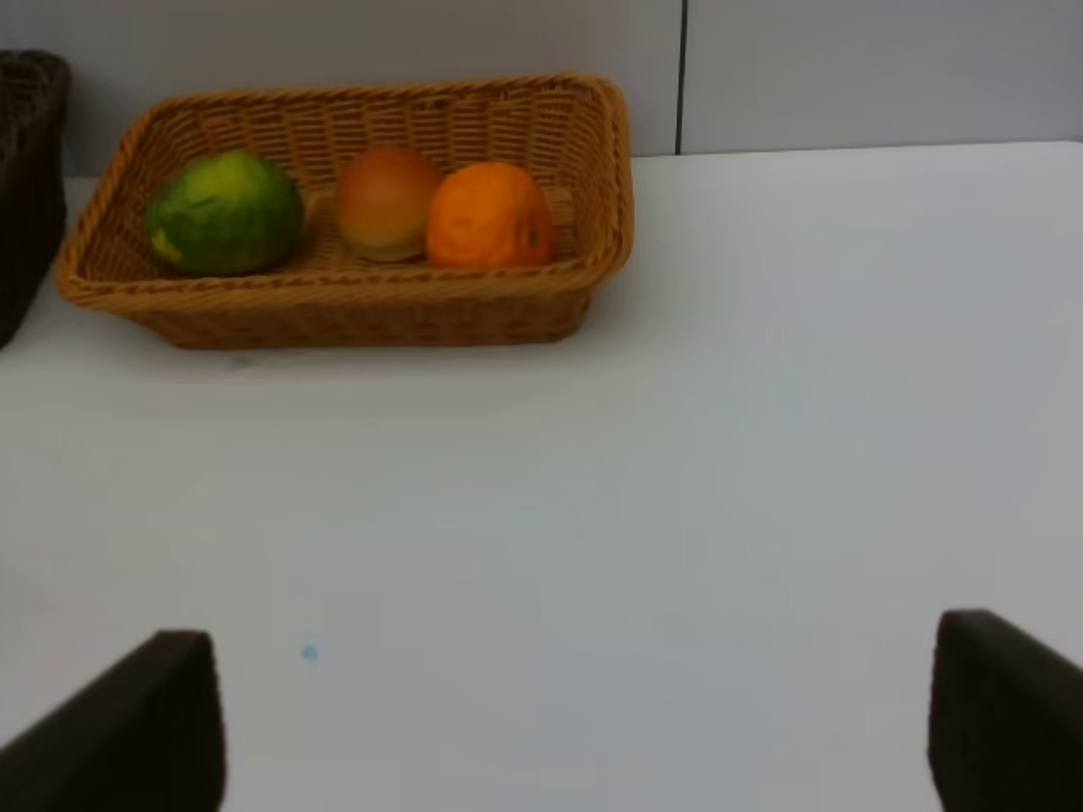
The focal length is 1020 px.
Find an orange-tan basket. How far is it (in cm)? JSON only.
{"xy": [356, 313], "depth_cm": 54.2}
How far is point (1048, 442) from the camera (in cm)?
50.6
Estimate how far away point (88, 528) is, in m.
0.496
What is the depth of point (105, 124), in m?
0.694
